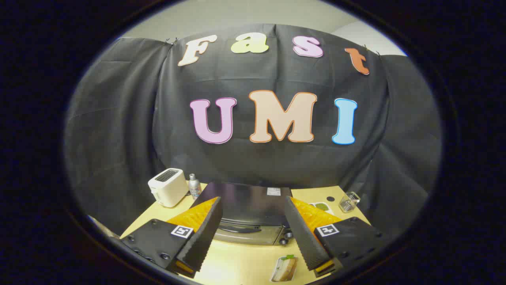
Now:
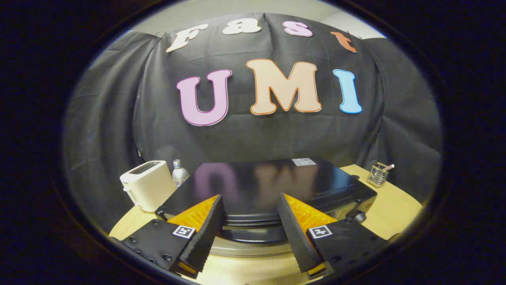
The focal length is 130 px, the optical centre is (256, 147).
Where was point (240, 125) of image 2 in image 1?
[242, 147]
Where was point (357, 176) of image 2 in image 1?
[332, 198]
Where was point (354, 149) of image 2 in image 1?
[338, 175]
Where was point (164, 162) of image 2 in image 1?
[181, 171]
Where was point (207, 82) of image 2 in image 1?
[215, 107]
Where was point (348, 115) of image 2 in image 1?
[338, 146]
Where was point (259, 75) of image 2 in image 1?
[259, 107]
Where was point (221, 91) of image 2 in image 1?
[227, 117]
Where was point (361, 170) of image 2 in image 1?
[341, 192]
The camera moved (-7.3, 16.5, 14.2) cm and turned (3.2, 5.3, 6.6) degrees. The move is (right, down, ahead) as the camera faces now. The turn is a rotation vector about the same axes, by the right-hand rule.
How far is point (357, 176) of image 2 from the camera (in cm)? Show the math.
Same point in image 1: (332, 198)
Lens distortion: too large to triangulate
Depth ≈ 47.2 cm
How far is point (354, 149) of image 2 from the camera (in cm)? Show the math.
Same point in image 1: (338, 175)
Lens distortion: too large to triangulate
Depth ≈ 59.8 cm
